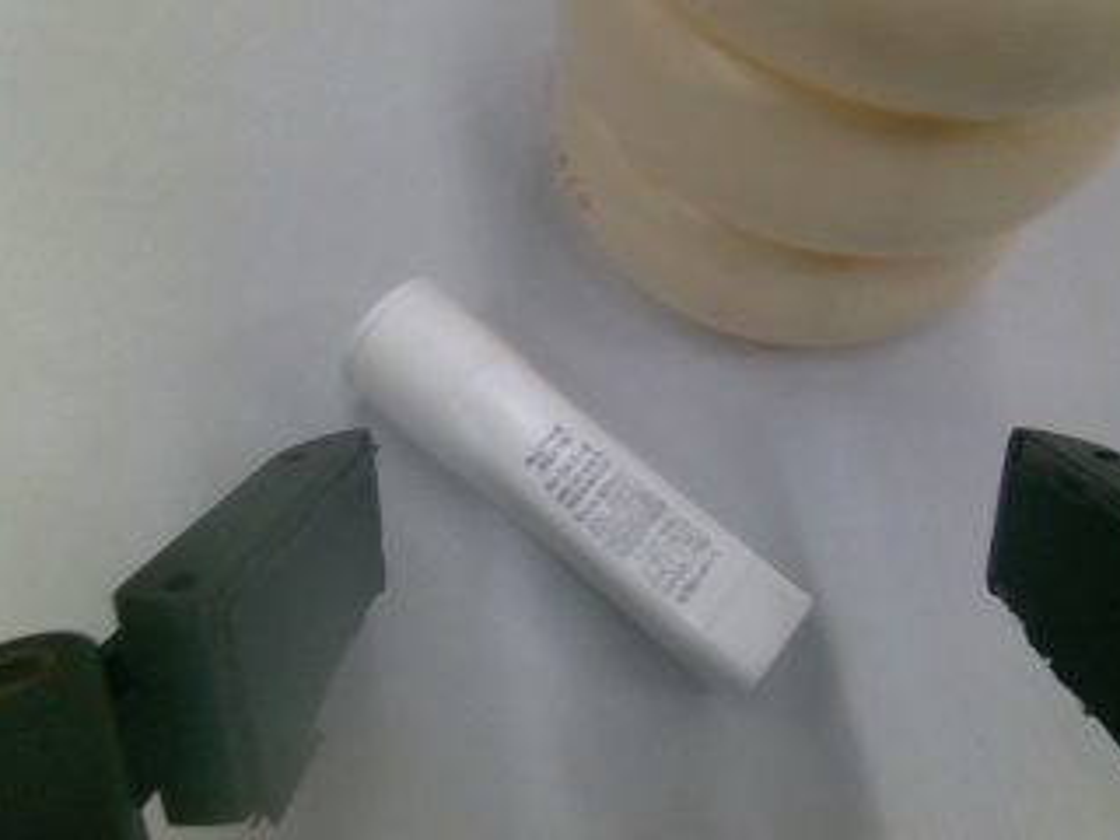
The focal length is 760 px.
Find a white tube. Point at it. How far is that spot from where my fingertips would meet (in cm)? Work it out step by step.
Where the fingertips would meet: at (678, 463), depth ≈ 11.2 cm
White tube: at (435, 372), depth ≈ 12.6 cm
Forward = object depth - fingertip depth = 12.6 - 11.2 = 1.4 cm
Right of the fingertips ≈ -3.9 cm
Down from the fingertips ≈ -1.4 cm
Straight-line distance = √(forward² + right² + down²) = √(1.4² + (-3.9)² + (-1.4)²) = 4.4 cm
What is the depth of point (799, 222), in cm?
11.7
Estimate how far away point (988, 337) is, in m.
0.17
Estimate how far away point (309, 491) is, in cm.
8.2
